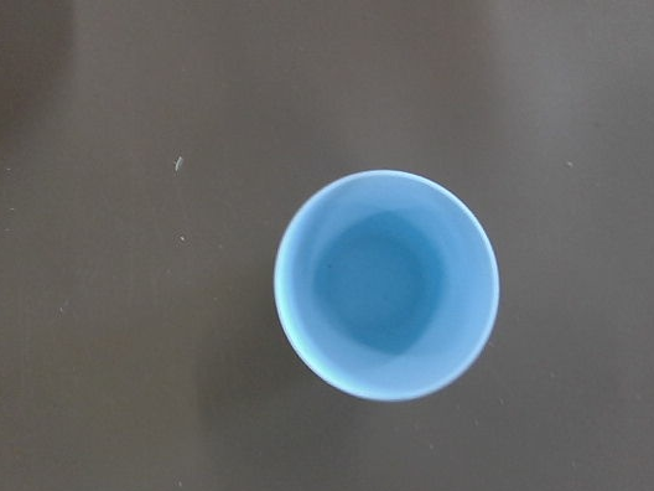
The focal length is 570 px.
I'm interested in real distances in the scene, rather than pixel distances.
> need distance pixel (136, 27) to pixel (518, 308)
I'd say 0.23m.
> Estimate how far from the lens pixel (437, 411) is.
0.27m, roughly.
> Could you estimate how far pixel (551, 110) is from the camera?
The camera is 0.28m from pixel (551, 110).
